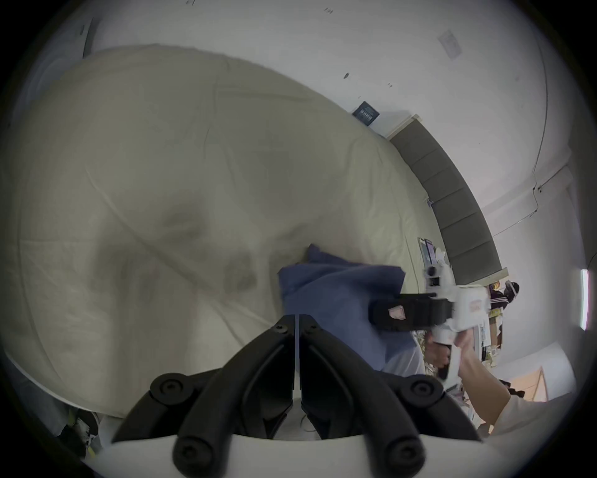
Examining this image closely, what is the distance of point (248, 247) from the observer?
19.2 cm

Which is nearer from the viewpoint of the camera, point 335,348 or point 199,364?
point 335,348

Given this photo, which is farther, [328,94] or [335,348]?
[328,94]

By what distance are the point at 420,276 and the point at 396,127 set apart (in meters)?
1.230

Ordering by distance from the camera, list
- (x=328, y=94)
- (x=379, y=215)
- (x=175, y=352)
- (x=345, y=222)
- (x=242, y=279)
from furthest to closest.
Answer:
1. (x=328, y=94)
2. (x=379, y=215)
3. (x=345, y=222)
4. (x=242, y=279)
5. (x=175, y=352)

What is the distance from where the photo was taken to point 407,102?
85.8 centimetres

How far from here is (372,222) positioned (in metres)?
0.382

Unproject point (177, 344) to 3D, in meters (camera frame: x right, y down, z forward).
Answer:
(-0.108, 0.094, 0.115)

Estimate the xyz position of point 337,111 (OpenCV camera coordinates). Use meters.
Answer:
(0.167, -0.555, 0.624)

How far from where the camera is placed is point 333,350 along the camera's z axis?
0.066m

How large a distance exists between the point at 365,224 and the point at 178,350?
14.77 inches

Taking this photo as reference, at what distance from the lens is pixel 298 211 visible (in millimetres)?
257

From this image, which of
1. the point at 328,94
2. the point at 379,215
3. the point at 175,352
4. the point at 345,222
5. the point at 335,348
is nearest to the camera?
the point at 335,348

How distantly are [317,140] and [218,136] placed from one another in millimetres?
250

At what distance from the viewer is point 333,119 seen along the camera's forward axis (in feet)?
1.746

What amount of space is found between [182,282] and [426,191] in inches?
46.68

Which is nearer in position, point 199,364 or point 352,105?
point 199,364

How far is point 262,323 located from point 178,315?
0.085 meters

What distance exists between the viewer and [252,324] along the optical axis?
161 mm

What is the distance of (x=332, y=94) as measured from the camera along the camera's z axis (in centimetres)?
84.7

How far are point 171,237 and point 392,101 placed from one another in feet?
4.739

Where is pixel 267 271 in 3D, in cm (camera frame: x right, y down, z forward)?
(-3.5, 3.6, 19.5)

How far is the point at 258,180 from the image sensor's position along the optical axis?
9.22 inches
